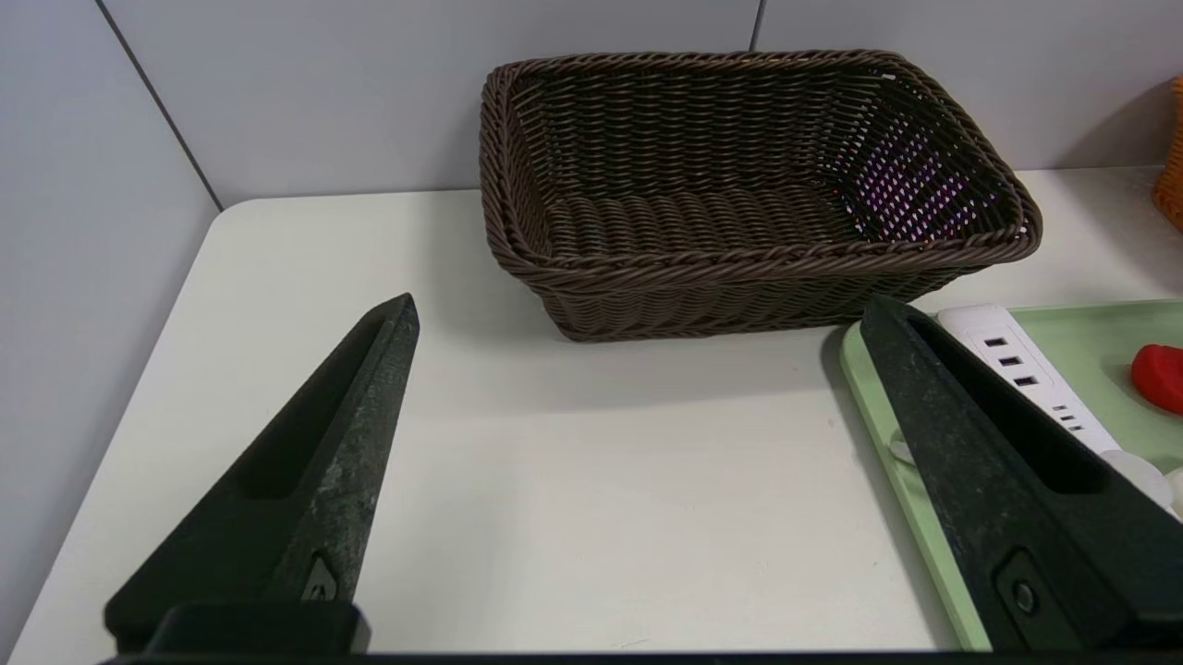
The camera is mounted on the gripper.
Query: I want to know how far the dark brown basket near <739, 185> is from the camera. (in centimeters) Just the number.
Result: 46.5
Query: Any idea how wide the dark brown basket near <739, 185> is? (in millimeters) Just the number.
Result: 194
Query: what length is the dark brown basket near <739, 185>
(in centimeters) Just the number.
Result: 29.8
